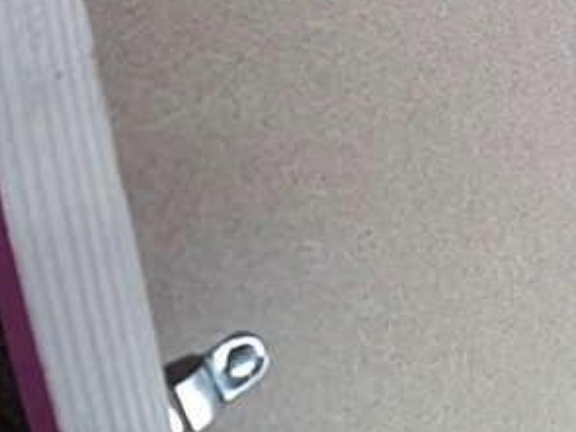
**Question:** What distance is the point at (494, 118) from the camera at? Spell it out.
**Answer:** Thirteen centimetres.

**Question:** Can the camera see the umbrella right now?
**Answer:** No.

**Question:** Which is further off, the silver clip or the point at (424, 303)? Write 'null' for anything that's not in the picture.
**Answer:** The point at (424, 303).

